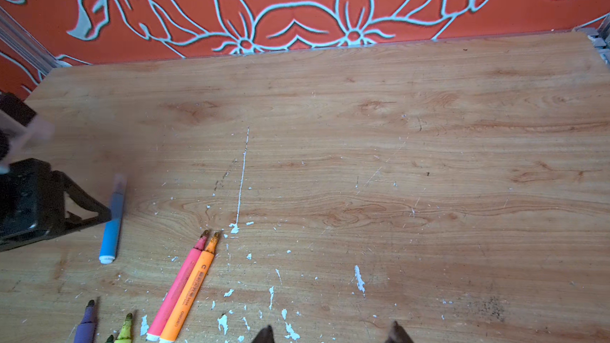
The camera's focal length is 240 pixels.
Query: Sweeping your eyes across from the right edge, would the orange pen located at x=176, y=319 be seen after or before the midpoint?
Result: after
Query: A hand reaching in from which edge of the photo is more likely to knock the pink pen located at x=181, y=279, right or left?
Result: left
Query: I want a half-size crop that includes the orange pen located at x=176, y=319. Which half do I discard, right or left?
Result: right
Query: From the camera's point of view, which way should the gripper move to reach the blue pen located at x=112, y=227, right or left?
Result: left
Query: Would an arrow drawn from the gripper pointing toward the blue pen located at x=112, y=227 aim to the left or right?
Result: left
